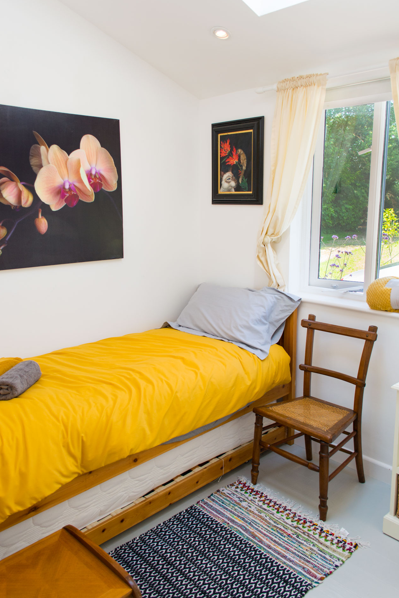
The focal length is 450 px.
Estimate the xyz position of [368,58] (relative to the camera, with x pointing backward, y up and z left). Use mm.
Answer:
(-2396, 1288, -906)

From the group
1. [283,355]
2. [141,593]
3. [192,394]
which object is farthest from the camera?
[283,355]

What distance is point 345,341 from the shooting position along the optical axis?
8.78ft

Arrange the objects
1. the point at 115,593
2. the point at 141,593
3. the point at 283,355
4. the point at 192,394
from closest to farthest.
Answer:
the point at 115,593 → the point at 141,593 → the point at 192,394 → the point at 283,355

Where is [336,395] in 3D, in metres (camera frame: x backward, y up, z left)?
(-2.78, -0.60, -0.85)

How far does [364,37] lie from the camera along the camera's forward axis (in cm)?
227

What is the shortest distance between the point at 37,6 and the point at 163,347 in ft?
6.30

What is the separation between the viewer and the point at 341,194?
2.76 m

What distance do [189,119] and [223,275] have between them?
1159 millimetres

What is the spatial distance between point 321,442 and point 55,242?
1768mm

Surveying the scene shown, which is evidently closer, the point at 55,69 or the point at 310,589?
the point at 310,589

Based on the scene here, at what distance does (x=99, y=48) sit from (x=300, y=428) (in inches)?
94.3

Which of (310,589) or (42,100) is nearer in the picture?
(310,589)

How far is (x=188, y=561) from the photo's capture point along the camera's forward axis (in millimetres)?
1959

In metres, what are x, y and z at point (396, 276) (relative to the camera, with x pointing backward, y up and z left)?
(-2.57, 0.13, -1.13)

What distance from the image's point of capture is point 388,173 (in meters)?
2.53

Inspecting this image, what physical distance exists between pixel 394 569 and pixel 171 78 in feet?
10.0

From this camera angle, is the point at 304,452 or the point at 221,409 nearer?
the point at 221,409

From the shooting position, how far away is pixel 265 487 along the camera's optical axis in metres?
2.48

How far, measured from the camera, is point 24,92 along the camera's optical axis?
7.61 ft

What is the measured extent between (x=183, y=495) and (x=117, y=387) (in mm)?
700

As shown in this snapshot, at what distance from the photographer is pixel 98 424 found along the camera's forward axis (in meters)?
1.87

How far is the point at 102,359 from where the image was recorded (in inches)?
96.0
